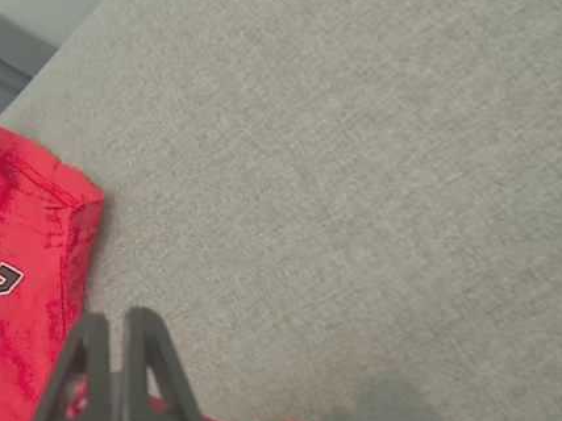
pixel (525, 279) distance from lens:
21 cm
nearest pick (pixel (312, 326), pixel (76, 129)):
pixel (312, 326)
pixel (415, 37) depth value:
25 cm
range to pixel (5, 66):
68 cm
direct distance pixel (384, 71)–pixel (263, 225):
7 cm
Distance (pixel (76, 129), pixel (415, 37)):
17 cm
camera depth of pixel (384, 71):
25 cm
